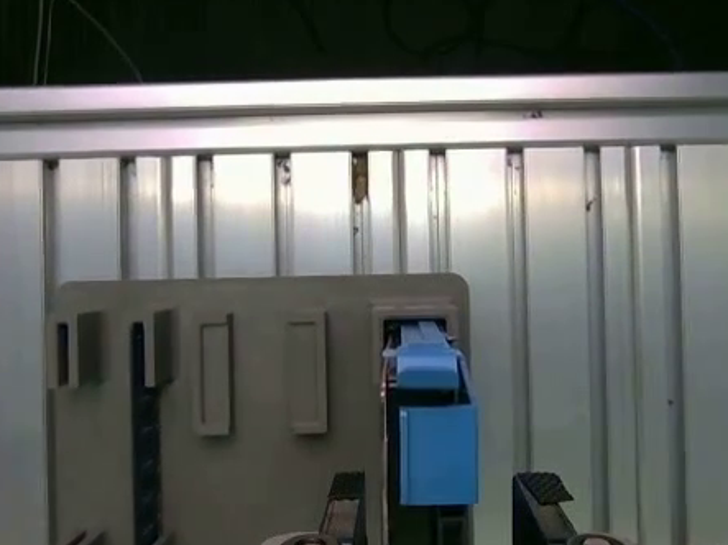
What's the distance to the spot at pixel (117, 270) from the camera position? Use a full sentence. The estimated depth of the spot at pixel (117, 270) from the camera is 13.4 inches.
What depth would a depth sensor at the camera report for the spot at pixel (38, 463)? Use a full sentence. The spot at pixel (38, 463) lies at roughly 13.6 inches from the camera.
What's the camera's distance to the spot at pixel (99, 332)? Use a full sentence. From the viewpoint of this photo, the spot at pixel (99, 332) is 13.0 inches away.
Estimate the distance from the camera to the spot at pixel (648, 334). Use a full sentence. The z-distance from the camera to the spot at pixel (648, 334) is 12.9 inches.
